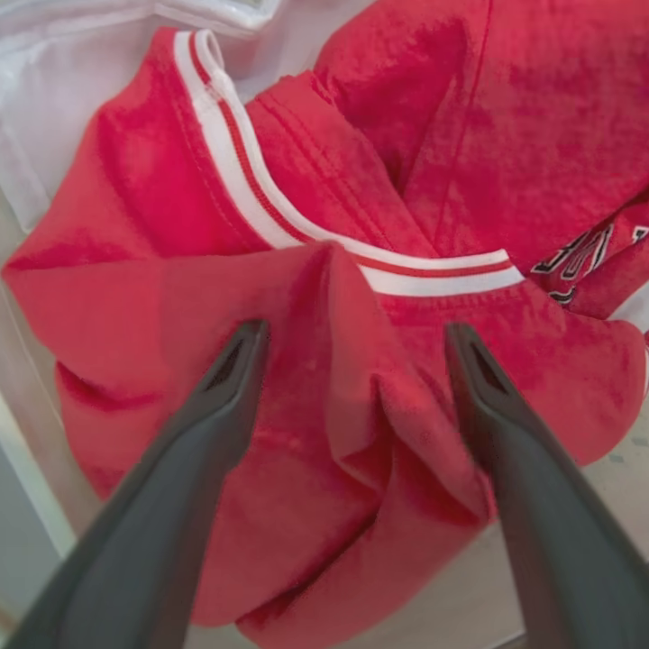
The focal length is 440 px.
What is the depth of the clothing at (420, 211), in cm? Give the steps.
Actual size ≈ 20.1 cm
Edge pixels: (182, 32), (648, 383)
Size in pixels = √((648 − 182)² + (383 − 32)²) = 583 px
Distance from the camera = focal length × actual size ÷ size in pixels = 440 × 20.1 ÷ 583 = 15.2 cm
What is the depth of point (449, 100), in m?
0.15
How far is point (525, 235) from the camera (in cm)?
16.5
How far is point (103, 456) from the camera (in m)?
0.12
